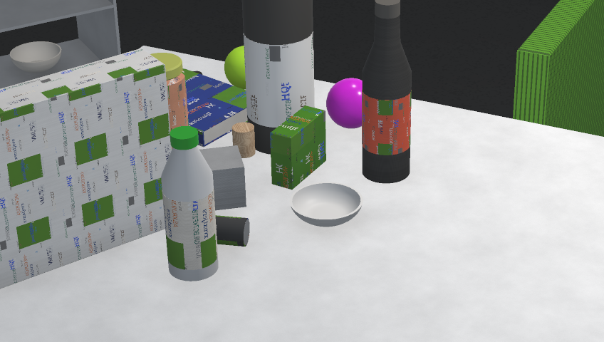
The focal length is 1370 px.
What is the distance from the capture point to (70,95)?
1.467 m

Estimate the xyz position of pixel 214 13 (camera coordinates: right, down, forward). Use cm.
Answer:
(-26.7, -47.9, 416.6)

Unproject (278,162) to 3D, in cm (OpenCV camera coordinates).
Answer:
(-2.9, -1.0, 168.1)

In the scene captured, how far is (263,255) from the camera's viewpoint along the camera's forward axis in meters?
1.563

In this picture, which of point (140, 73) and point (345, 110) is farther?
point (345, 110)

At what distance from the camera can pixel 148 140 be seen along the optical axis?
155.0 centimetres

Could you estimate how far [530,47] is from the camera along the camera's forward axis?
258.5 centimetres

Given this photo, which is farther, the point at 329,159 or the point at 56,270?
the point at 329,159

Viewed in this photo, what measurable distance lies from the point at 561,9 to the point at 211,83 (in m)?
1.073

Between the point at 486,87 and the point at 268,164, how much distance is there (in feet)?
6.632

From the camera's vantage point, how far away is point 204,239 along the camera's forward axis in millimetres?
1500

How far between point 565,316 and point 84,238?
0.540 m

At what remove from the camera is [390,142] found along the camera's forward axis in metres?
1.670

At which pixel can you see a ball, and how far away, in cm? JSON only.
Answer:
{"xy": [345, 103], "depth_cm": 178.5}

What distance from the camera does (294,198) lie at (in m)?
1.633

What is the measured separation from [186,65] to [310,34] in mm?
347

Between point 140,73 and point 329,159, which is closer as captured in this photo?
point 140,73

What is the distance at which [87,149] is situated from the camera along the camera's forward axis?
1508 mm

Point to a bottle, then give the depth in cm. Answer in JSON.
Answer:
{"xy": [189, 209], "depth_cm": 147.4}
